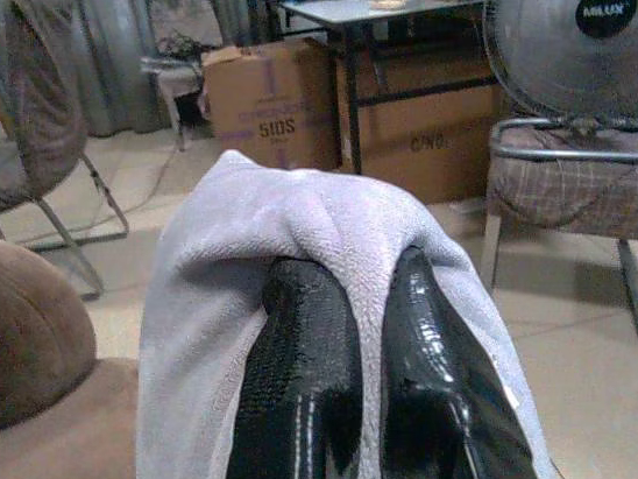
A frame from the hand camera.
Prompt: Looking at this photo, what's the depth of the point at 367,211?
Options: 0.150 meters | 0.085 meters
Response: 0.085 meters

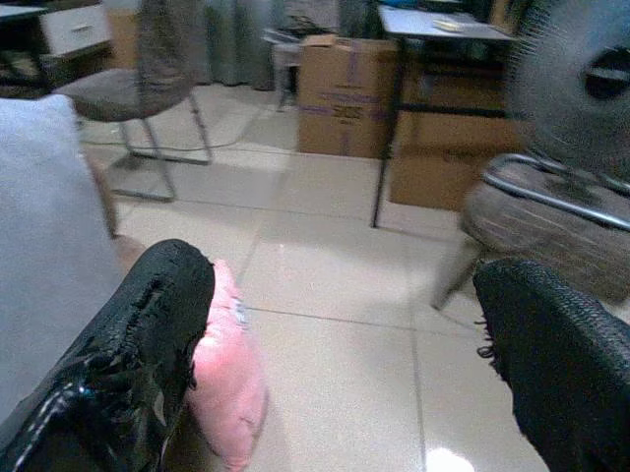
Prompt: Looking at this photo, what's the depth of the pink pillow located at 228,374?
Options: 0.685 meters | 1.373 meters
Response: 0.685 meters

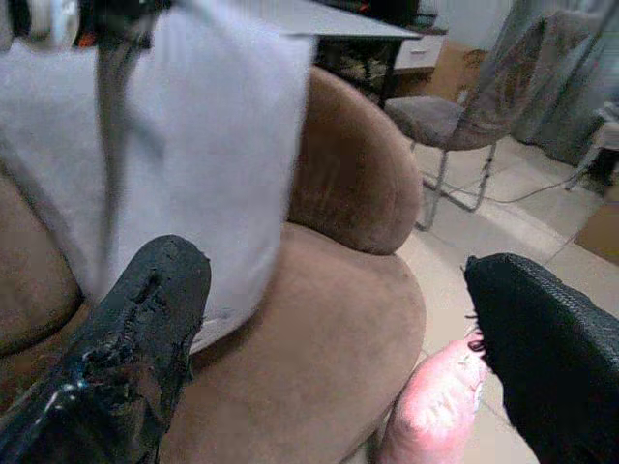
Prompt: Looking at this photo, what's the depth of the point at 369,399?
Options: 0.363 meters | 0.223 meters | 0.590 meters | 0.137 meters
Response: 0.590 meters

